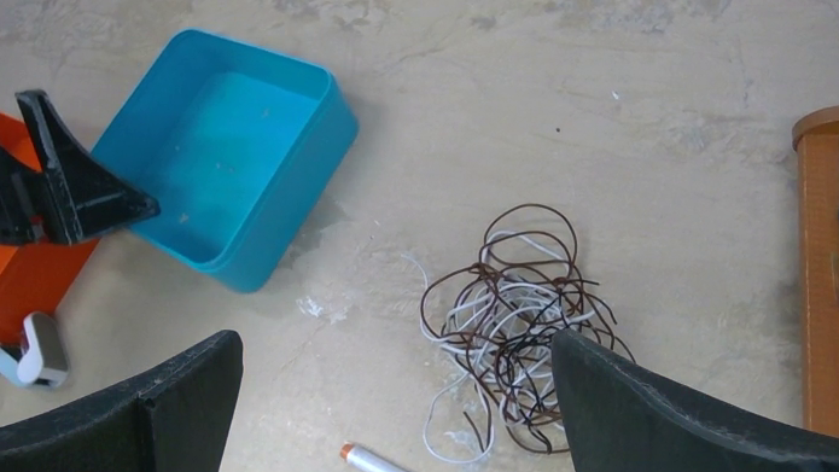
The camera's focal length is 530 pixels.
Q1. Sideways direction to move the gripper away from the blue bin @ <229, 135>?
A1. right

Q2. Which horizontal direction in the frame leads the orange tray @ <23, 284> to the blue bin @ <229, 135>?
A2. right

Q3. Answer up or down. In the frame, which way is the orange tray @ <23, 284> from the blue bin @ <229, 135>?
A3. down

